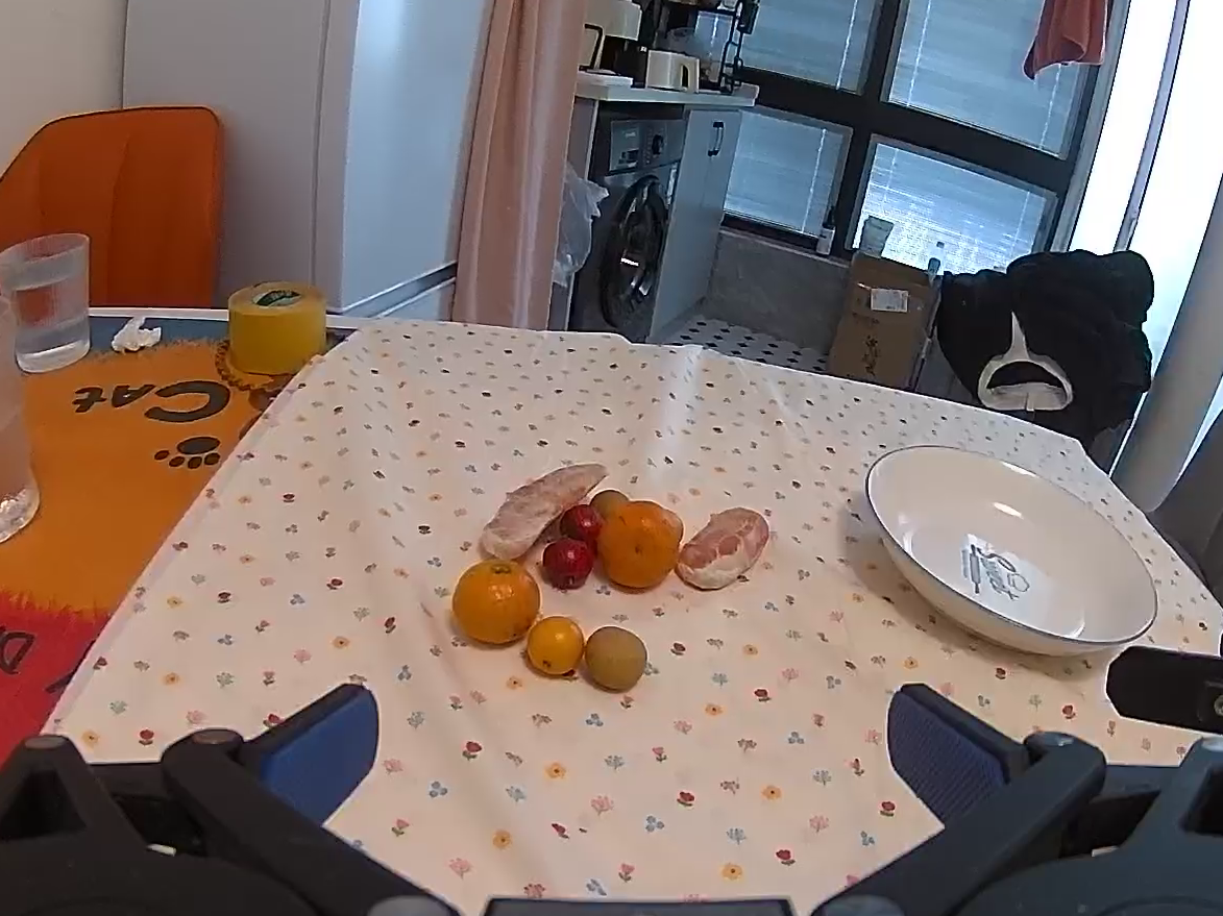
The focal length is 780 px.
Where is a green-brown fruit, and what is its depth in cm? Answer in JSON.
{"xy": [616, 658], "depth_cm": 33.2}
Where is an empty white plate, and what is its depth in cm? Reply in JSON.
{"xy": [958, 520], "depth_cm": 50.0}
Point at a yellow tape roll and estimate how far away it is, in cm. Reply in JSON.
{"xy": [277, 327], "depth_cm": 52.8}
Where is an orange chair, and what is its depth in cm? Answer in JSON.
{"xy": [114, 202], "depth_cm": 90.6}
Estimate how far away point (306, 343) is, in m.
0.55
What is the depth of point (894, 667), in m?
0.38
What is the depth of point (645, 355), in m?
0.65
